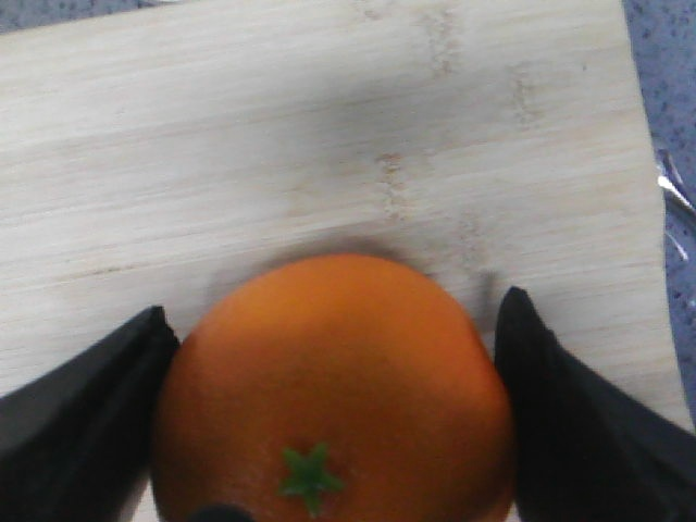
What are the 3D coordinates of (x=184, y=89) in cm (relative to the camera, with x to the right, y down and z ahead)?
(-4.6, -4.1, 14.9)

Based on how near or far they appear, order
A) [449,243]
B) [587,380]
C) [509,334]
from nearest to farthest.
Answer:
[587,380]
[509,334]
[449,243]

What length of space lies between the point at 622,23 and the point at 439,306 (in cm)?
10.0

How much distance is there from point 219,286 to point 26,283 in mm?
52

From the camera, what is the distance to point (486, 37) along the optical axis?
14.7cm

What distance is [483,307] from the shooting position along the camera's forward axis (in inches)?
5.57

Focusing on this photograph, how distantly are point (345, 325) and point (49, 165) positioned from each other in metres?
0.104

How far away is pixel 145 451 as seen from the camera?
0.098 m

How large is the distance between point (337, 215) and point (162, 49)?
0.068m

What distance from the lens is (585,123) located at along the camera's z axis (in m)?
0.144

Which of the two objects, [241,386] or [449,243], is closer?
[241,386]

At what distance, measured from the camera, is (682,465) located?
2.57 inches

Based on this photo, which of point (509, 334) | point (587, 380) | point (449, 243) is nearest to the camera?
point (587, 380)

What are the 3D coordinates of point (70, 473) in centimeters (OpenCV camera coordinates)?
(-3.8, 3.2, 7.2)

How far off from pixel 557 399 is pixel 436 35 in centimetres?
10.2

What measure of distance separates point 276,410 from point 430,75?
100mm

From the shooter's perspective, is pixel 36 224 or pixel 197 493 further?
pixel 36 224

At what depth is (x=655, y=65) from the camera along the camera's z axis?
6.35 inches

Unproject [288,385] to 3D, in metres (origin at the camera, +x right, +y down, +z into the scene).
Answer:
(-0.010, 0.025, 0.089)

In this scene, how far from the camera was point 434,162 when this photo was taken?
0.145 meters

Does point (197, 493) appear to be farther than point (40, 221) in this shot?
No

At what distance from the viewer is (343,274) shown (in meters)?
0.107

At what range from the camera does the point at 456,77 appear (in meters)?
0.147
